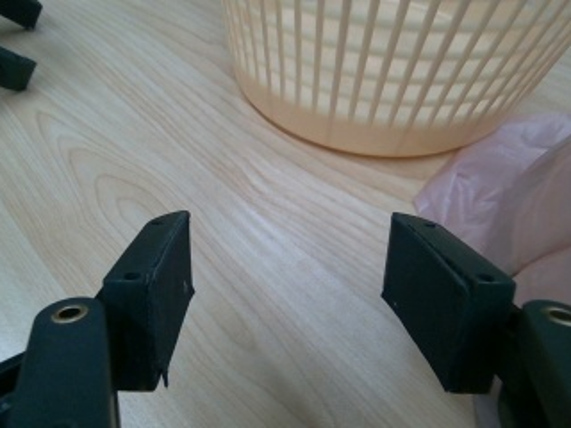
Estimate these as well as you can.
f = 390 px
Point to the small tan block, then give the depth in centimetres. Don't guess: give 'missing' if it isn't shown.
missing
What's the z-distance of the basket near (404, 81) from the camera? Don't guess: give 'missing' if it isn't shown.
16.9cm
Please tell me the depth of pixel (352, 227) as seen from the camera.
19.1cm
